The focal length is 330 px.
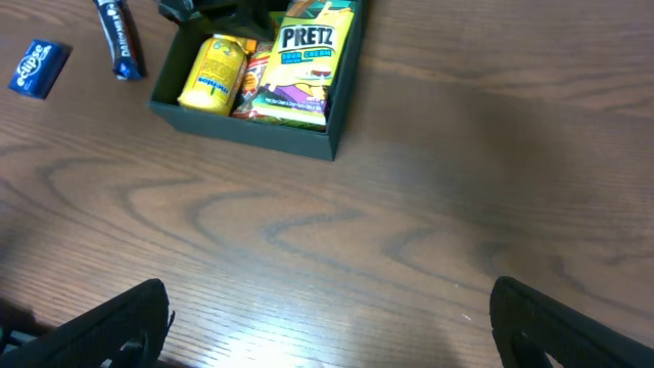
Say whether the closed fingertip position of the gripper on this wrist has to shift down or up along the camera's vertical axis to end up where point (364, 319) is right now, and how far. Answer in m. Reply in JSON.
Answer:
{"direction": "down", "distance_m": 0.109}

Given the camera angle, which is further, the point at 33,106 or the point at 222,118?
the point at 33,106

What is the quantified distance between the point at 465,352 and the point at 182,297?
306 millimetres

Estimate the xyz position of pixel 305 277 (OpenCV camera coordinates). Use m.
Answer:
(-0.021, 0.104, 0.363)

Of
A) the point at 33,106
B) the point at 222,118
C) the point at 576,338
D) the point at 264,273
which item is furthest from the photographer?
the point at 33,106

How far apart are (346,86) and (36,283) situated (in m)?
0.43

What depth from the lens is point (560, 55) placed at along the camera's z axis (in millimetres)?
409

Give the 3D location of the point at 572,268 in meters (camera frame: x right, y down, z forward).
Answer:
(0.262, 0.091, 0.346)

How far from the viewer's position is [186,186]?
40.0cm

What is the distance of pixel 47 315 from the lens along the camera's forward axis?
37.3 centimetres

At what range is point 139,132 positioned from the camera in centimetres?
42.4

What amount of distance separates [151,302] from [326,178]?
1.004 ft

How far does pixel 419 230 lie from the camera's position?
1.204ft

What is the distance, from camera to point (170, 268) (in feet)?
1.24

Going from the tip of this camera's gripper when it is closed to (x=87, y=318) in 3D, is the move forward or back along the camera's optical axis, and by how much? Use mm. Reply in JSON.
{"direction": "back", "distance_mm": 22}

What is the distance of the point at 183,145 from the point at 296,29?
0.648 feet

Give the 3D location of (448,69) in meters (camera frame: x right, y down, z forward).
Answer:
(0.156, -0.142, 0.415)

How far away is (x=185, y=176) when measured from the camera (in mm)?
404

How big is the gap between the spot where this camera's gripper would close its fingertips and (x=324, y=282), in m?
0.28

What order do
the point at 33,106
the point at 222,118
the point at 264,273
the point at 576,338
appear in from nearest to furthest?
the point at 576,338 < the point at 222,118 < the point at 264,273 < the point at 33,106

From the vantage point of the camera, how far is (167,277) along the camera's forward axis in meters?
0.37

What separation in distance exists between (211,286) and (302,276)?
4.08 inches

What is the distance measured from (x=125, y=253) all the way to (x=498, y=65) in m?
0.51

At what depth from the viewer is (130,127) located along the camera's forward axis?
0.43 meters

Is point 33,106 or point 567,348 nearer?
point 567,348

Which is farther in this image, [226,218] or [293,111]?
[226,218]

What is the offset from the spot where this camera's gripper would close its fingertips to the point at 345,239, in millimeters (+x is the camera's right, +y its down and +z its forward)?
(25, 29, 275)
